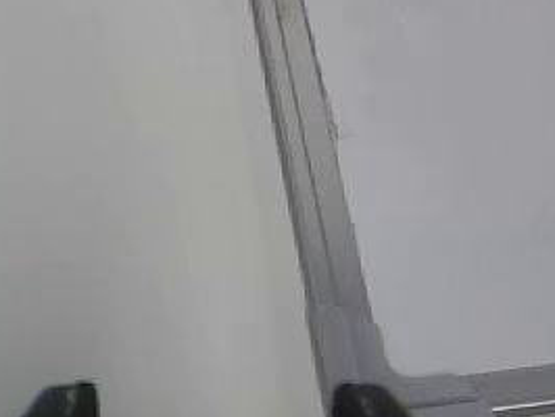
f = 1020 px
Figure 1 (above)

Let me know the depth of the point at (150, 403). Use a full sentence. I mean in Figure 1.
From where the picture was taken, the point at (150, 403) is about 33.5 centimetres away.
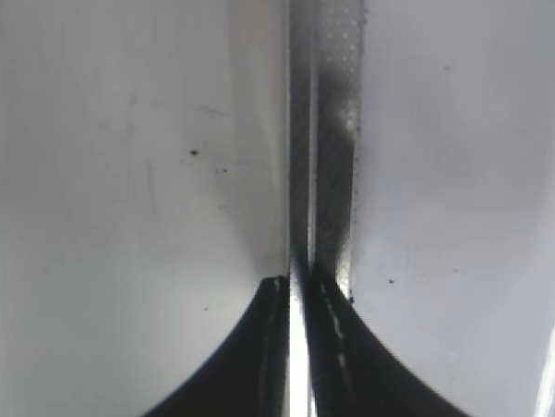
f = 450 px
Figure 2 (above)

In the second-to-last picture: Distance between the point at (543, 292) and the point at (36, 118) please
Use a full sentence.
A string stretched from the point at (543, 292) to the point at (36, 118) would measure 19.5 centimetres.
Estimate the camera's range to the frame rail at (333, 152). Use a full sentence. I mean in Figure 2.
The distance between the camera and the frame rail at (333, 152) comes out to 10.4 centimetres.
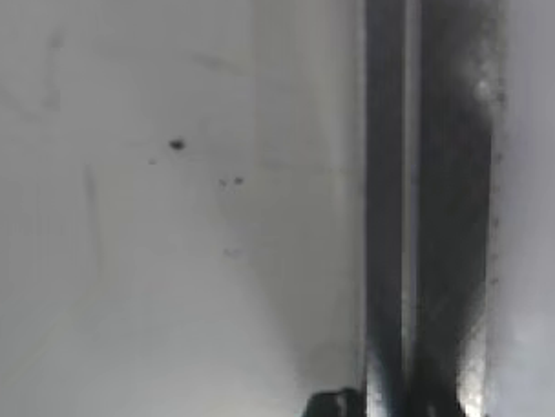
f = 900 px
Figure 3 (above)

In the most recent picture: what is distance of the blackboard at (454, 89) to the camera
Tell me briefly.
The camera depth at the blackboard at (454, 89) is 10.2 centimetres.
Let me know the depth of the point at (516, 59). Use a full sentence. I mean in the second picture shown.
In camera coordinates, the point at (516, 59) has a depth of 9.6 centimetres.
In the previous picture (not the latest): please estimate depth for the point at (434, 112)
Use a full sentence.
The range from the camera to the point at (434, 112) is 10.0 centimetres.
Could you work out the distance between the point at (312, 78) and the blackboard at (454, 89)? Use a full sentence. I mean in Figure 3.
Between the point at (312, 78) and the blackboard at (454, 89), the distance is 1.6 centimetres.
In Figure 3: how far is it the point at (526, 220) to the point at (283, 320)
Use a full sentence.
The point at (526, 220) and the point at (283, 320) sit about 3.4 centimetres from each other.
